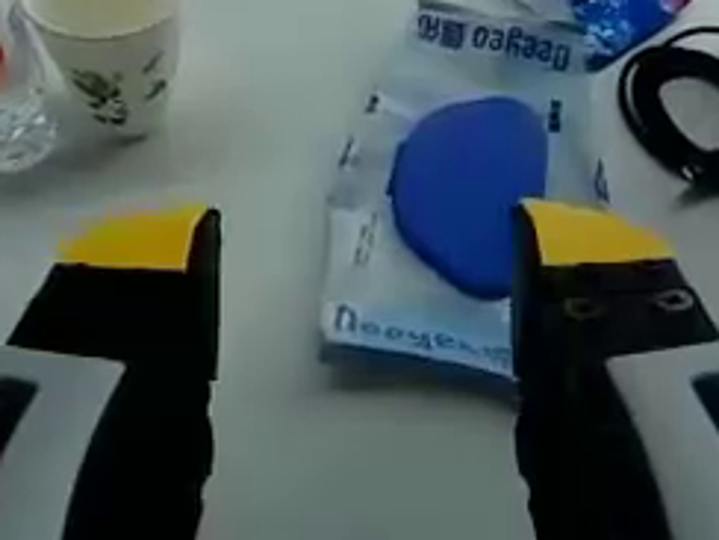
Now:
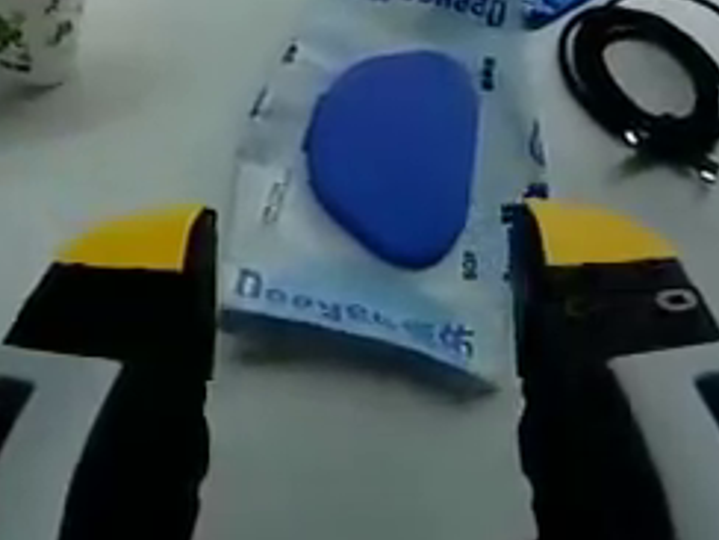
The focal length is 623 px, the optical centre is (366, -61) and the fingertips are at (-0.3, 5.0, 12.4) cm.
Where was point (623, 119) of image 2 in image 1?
[679, 155]
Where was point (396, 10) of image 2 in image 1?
[468, 58]
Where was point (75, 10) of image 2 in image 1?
[170, 69]
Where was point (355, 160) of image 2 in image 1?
[435, 201]
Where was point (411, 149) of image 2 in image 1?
[485, 189]
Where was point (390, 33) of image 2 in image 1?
[464, 81]
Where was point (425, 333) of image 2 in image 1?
[502, 357]
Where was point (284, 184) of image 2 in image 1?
[371, 226]
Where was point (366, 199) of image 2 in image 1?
[447, 237]
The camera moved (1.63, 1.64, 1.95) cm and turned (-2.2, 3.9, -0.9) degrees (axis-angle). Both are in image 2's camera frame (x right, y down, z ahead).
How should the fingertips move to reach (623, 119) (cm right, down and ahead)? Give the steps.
Match in image 1: (679, 155)
Lens distortion: too large to triangulate
Estimated depth ≈ 28.8 cm
Right of the camera ≈ 13.1 cm
Down from the camera ≈ 9.1 cm
Offset = (right, down, depth) - fingertips = (13.1, 9.1, 28.8) - (-0.3, 5.0, 12.4) = (13.4, 4.1, 16.4) cm
Between the fingers? no
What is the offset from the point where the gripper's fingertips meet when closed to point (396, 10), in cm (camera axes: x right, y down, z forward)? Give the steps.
Match in image 1: (468, 58)
Lens distortion: too large to triangulate
Estimated depth ≈ 32.1 cm
Right of the camera = (x - centre x) * depth / focal length = (396 - 366) * 32.1 / 623 = 1.5 cm
Down from the camera = (y - centre y) * depth / focal length = (10 - (-61)) * 32.1 / 623 = 3.7 cm
Offset = (right, down, depth) - fingertips = (1.5, 3.7, 32.1) - (-0.3, 5.0, 12.4) = (1.8, -1.3, 19.7) cm
Between the fingers? no
